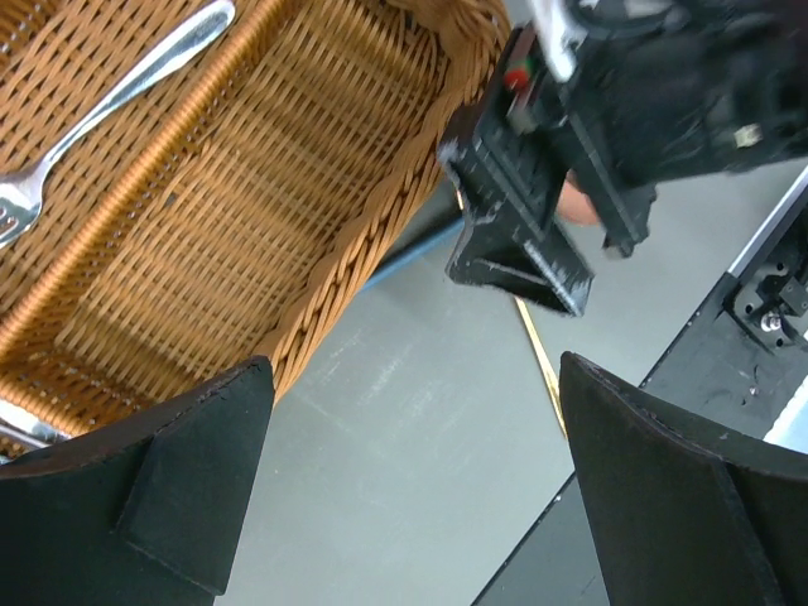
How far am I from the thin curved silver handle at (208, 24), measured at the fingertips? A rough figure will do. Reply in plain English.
Straight-line range from the fingertips to the thin curved silver handle at (208, 24): 21 cm.
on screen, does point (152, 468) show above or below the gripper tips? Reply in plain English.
In the frame, point (152, 468) is below the gripper tips.
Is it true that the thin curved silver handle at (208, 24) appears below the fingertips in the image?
Nope.
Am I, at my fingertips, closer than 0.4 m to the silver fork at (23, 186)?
yep
